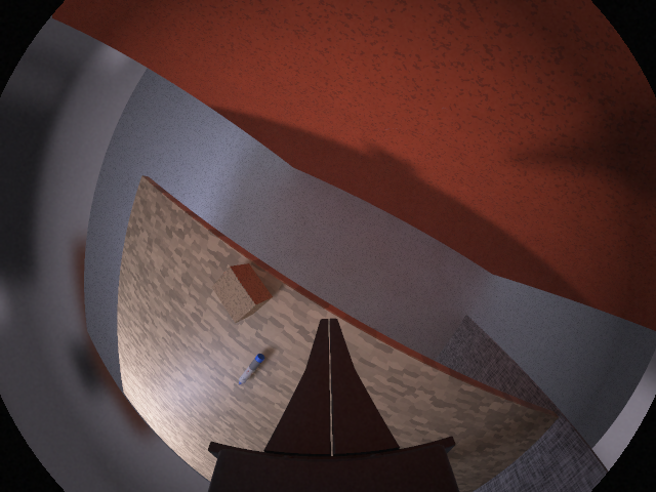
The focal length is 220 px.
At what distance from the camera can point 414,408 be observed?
1.042 ft

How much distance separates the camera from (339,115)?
0.33 meters

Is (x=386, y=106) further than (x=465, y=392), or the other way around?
(x=465, y=392)

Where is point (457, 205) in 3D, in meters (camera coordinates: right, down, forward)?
(0.291, -0.091, 0.440)

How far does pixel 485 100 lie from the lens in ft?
0.43

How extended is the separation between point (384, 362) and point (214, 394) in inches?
17.35

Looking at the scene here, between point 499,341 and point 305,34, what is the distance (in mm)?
1633

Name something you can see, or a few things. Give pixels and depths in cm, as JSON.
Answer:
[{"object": "marker", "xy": [251, 368], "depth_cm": 38.1}, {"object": "box", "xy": [241, 291], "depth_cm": 33.2}]

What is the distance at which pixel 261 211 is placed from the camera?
4.635 feet

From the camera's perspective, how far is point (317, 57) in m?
0.19

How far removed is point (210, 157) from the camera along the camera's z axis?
153.8 cm

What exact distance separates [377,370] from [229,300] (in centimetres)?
27.7

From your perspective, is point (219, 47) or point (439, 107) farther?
point (219, 47)

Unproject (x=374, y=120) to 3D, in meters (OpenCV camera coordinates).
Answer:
(0.069, -0.185, 0.289)

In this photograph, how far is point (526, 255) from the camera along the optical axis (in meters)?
0.41

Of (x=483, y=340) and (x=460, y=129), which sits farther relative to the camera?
(x=483, y=340)

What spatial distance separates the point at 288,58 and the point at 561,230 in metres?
0.45

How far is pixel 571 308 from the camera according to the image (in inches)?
33.95
